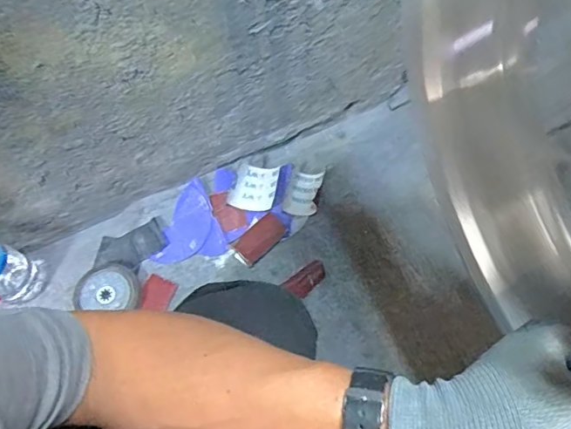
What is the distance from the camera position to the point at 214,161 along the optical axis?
90.4 cm

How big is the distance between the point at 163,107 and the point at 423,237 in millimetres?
485

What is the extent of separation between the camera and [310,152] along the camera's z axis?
0.983 metres

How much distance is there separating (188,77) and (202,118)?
10.1 centimetres

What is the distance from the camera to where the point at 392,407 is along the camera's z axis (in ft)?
0.915

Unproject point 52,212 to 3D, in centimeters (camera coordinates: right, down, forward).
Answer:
(-37.7, -0.4, 82.0)

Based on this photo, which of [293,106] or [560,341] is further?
[293,106]

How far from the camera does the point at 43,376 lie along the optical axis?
301mm

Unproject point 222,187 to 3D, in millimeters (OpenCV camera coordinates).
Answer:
(-114, -50, 918)

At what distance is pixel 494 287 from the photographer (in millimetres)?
409

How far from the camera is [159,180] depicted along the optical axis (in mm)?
883

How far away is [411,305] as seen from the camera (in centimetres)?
84.1

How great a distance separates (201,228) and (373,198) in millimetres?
316

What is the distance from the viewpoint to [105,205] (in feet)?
2.867

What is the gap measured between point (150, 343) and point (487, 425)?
0.692 feet

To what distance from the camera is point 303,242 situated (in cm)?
89.3

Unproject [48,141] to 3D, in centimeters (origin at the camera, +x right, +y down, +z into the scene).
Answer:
(-32.6, -10.0, 69.6)

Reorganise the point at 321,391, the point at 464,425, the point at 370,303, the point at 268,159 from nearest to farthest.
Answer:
the point at 464,425, the point at 321,391, the point at 370,303, the point at 268,159

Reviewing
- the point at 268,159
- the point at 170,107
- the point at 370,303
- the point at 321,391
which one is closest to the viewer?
the point at 321,391

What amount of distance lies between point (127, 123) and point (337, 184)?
1.287 ft

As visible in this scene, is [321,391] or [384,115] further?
[384,115]

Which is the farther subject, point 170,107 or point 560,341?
point 170,107

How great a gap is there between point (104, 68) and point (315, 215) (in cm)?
43.7
